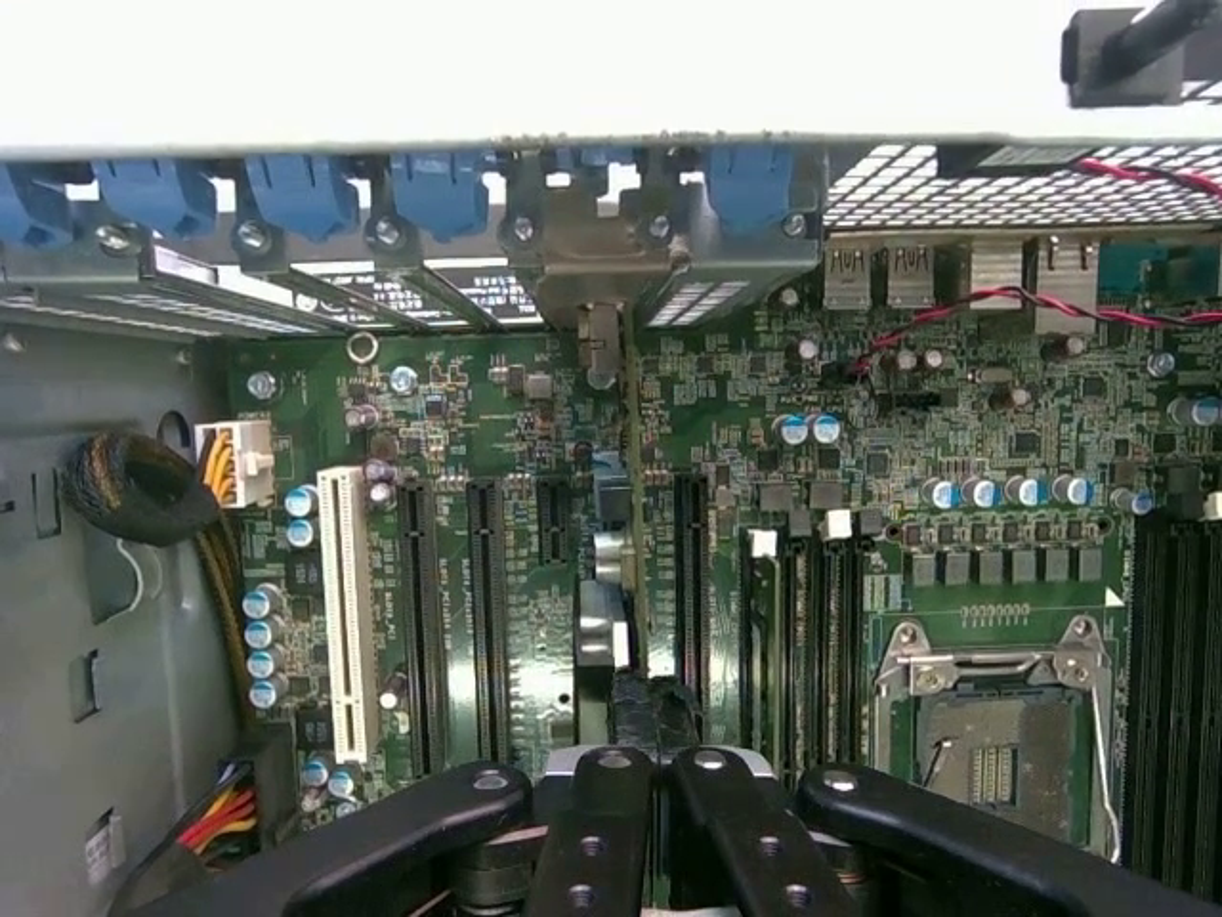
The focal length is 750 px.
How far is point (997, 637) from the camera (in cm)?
23.3
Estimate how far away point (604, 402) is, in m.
0.224
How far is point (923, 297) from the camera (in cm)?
20.9
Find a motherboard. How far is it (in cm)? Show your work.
Location: (837, 516)
Endpoints: (240, 519), (1207, 562)
Size in the image = √((1207 - 240)² + (562 - 519)²) = 968 px
Physical size ≈ 29.6 cm
Distance = focal length · physical size / size in the image = 750 · 29.6 / 968 = 22.9 cm
